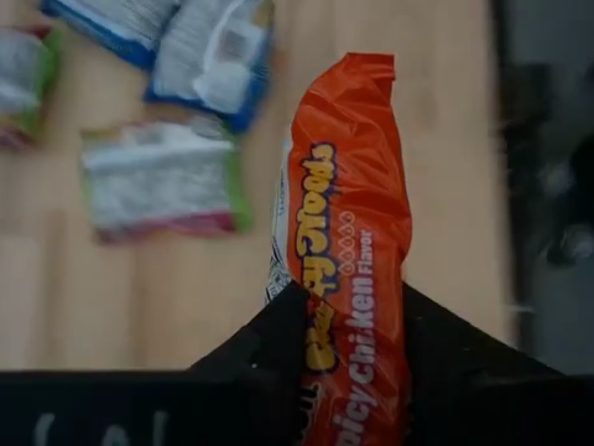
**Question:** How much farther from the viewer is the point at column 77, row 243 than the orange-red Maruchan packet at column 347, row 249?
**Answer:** around 28.2 centimetres

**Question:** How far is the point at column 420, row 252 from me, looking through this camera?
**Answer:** around 36.4 centimetres

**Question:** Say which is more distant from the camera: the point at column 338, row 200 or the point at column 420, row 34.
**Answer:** the point at column 420, row 34

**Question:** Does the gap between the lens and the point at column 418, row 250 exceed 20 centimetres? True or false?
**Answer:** true

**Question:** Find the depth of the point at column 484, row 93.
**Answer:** around 38.2 centimetres

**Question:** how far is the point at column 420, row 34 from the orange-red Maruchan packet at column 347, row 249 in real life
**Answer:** around 37.5 centimetres

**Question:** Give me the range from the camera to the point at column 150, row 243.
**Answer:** around 37.3 centimetres

